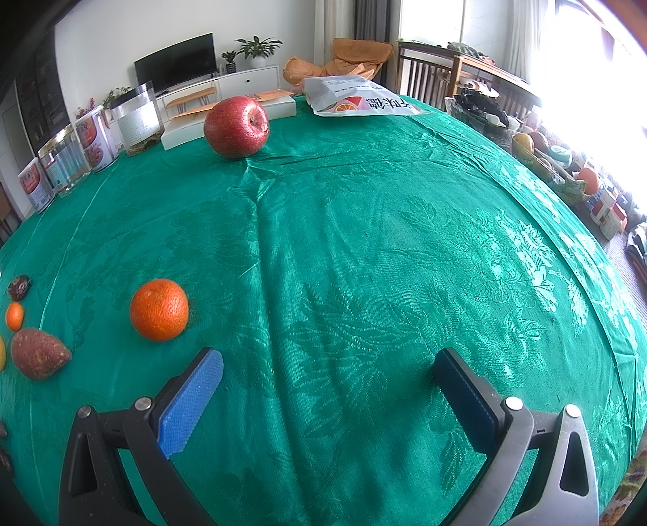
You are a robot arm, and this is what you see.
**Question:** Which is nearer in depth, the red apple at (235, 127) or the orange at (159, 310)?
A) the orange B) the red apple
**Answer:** A)

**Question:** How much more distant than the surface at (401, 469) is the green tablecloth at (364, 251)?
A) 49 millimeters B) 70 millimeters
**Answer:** B)

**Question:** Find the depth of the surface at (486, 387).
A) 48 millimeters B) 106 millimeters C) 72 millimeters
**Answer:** C)

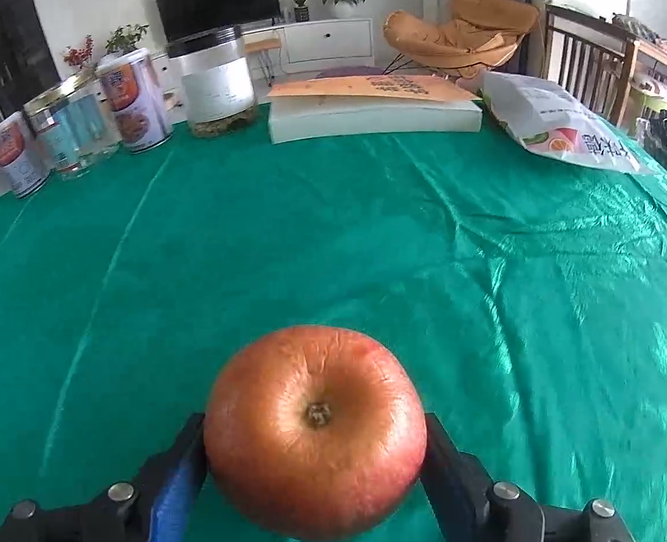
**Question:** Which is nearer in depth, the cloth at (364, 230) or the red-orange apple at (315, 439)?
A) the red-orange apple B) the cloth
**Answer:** A)

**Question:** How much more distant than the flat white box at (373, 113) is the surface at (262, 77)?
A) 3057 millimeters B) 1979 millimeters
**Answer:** B)

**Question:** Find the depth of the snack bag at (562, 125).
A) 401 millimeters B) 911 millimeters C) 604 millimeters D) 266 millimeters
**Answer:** D)

